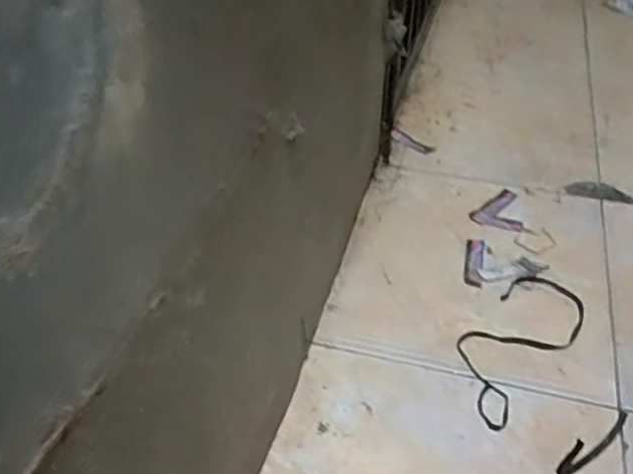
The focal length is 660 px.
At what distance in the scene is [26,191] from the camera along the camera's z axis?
22.7cm

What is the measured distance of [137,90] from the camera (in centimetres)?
27.7

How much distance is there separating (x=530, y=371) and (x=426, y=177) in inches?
16.03

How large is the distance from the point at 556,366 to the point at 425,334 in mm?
155

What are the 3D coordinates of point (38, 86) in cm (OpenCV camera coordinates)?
(-9.3, -5.1, 22.3)

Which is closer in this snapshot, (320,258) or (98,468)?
(98,468)

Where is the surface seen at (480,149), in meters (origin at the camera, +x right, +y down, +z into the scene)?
(0.274, -0.145, 1.098)

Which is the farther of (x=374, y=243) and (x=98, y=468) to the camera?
(x=374, y=243)

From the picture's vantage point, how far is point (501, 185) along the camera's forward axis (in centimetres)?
104.1

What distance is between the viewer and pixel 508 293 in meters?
0.842

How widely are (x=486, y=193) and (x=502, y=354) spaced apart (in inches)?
13.10

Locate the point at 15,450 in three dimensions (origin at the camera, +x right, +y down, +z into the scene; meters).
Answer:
(-0.114, 0.081, 0.251)

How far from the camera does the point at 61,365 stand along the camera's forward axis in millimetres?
267

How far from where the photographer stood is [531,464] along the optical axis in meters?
0.664

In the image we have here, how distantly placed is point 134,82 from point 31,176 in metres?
0.067

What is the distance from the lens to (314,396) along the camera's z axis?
28.64 inches

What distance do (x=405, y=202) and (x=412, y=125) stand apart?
22.8 cm

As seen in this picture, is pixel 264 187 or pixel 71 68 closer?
pixel 71 68

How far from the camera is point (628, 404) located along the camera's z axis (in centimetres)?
72.6

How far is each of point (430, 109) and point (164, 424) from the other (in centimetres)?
95.4

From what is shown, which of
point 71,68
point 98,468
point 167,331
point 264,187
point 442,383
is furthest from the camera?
point 442,383

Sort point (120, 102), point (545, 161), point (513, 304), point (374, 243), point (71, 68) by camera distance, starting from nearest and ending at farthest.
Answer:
point (71, 68)
point (120, 102)
point (513, 304)
point (374, 243)
point (545, 161)

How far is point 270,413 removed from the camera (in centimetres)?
59.7
